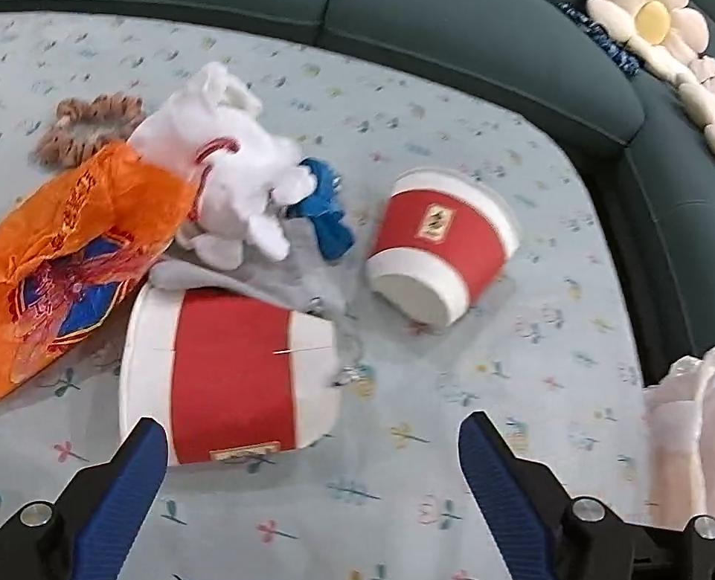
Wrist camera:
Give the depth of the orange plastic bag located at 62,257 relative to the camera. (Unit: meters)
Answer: 0.193 m
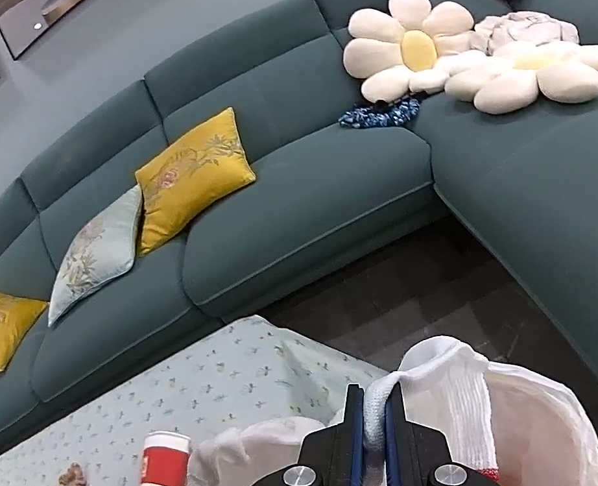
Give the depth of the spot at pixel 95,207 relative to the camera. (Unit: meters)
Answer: 1.472 m
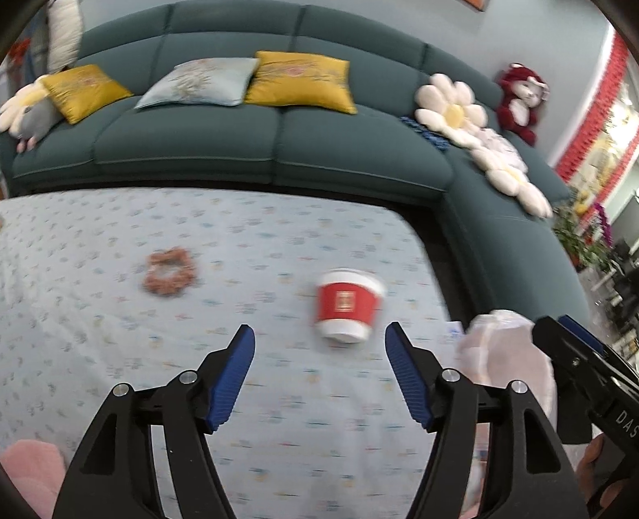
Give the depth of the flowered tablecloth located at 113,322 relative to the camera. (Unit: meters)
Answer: 0.236 m
